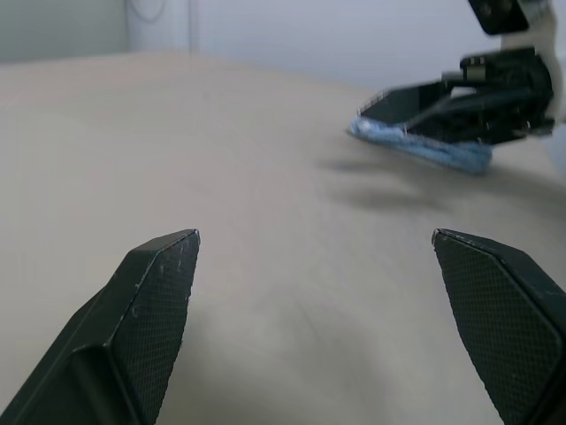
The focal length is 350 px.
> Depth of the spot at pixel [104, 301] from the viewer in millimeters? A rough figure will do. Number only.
63
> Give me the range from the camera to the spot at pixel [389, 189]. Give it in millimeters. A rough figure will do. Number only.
290
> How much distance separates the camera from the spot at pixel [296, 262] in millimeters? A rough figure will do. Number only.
198
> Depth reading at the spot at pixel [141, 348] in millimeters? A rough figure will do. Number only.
65
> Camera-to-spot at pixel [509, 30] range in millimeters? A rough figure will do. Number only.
223
